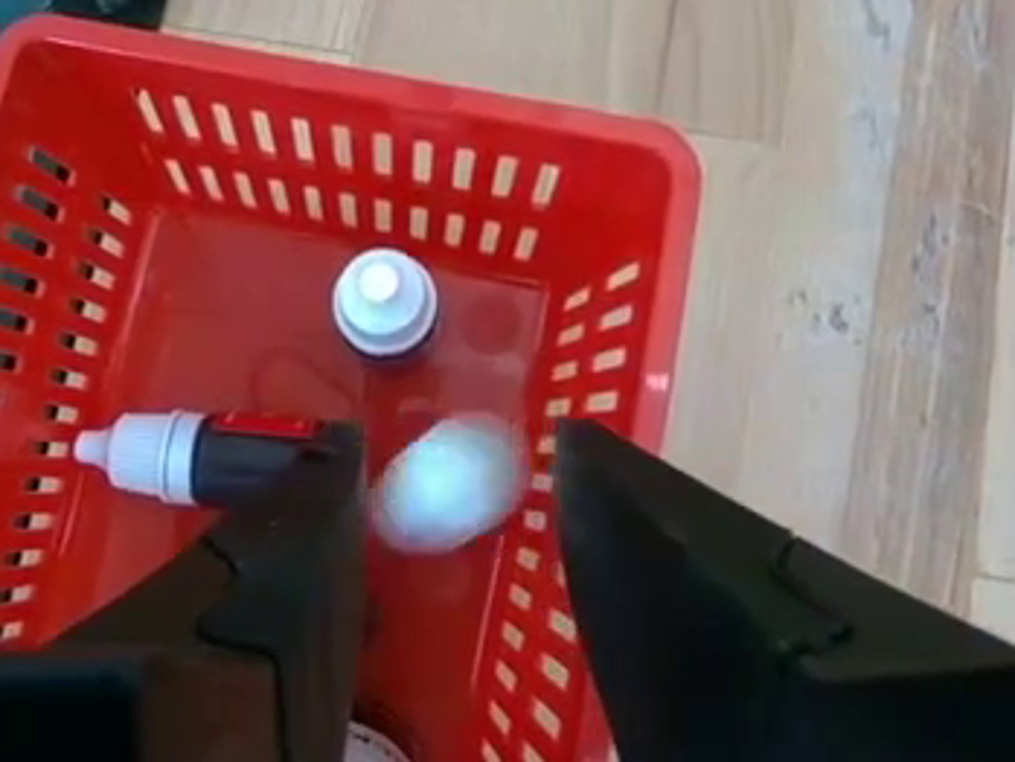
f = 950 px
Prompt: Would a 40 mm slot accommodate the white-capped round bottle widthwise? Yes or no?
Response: yes

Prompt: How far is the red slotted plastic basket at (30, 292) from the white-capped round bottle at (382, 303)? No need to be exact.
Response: 64 mm

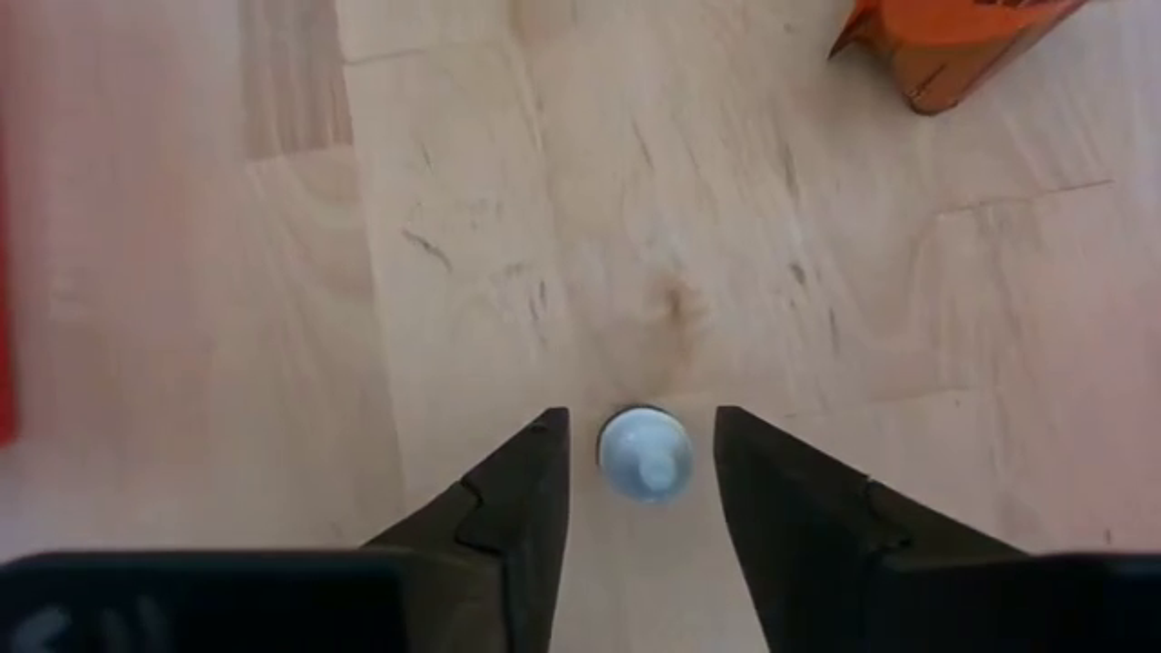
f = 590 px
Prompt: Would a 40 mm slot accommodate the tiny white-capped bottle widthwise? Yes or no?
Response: yes

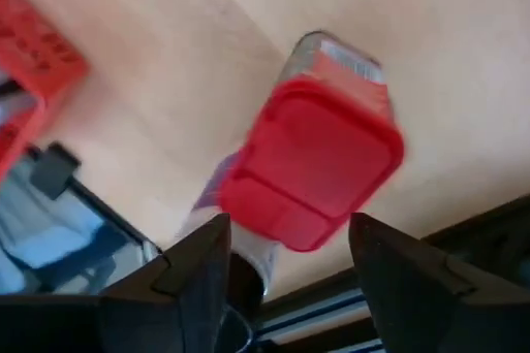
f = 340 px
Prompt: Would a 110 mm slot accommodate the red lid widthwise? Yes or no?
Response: yes

